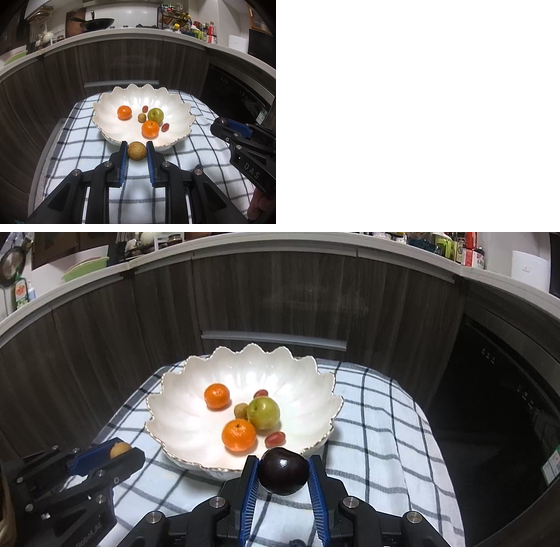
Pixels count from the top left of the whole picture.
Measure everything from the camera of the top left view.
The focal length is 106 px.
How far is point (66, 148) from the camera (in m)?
0.236
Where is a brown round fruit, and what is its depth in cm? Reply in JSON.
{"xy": [136, 151], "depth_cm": 10.0}
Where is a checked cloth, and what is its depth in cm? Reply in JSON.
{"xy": [77, 137], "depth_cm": 26.9}
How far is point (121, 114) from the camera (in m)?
0.316
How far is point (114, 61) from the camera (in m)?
0.642
